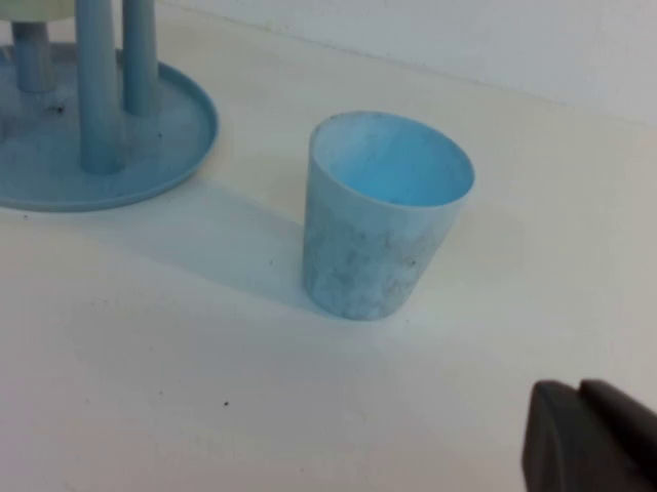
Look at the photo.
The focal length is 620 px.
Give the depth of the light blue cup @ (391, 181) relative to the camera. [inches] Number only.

13.1

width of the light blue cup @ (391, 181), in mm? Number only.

69

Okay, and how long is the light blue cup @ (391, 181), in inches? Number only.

4.1

